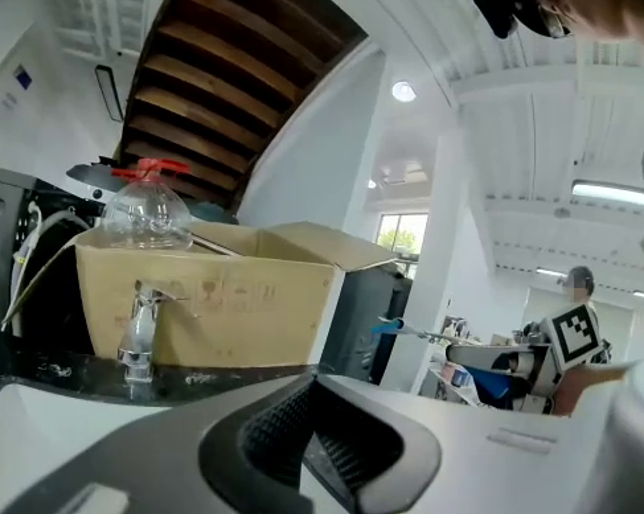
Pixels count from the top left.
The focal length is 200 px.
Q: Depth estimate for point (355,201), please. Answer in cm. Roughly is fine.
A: 89 centimeters.
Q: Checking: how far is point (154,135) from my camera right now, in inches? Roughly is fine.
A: 49 inches.
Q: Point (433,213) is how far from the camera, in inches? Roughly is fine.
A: 56 inches.
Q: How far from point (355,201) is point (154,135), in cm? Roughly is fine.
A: 178 centimeters.
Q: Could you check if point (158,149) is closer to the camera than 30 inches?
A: No.
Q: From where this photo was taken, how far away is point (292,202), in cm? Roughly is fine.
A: 125 centimeters.
